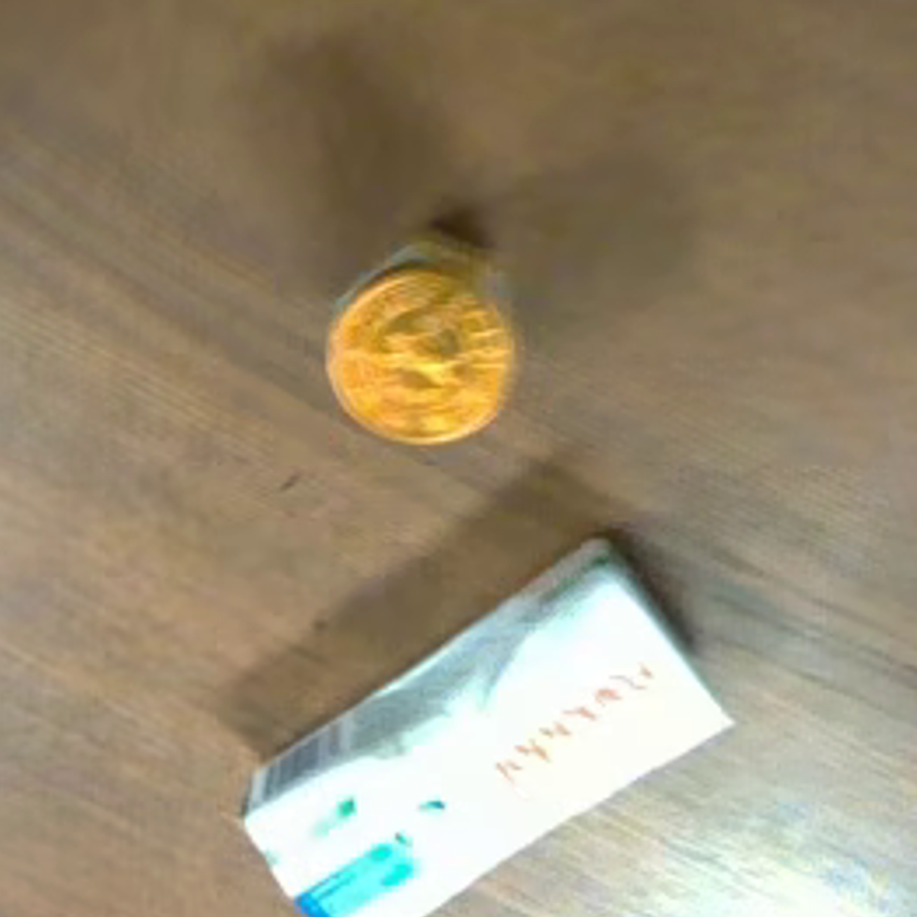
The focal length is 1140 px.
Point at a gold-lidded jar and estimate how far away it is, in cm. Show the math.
Position in the image: (421, 344)
Edge pixels: (394, 258), (447, 443)
Size in the image = sqrt((447 - 394)**2 + (443 - 258)**2) = 192 px
Actual size ~ 4.2 cm
Depth = focal length * actual size / size in the image = 1140 * 4.2 / 192 = 24.9 cm
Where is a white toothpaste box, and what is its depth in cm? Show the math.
Position in the image: (554, 701)
Edge pixels: (282, 881), (668, 627)
Size in the image = sqrt((668 - 282)**2 + (881 - 627)**2) = 462 px
Actual size ~ 12.1 cm
Depth = focal length * actual size / size in the image = 1140 * 12.1 / 462 = 29.9 cm
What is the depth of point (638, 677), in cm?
28.3
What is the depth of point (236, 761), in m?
0.324
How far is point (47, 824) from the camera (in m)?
0.331
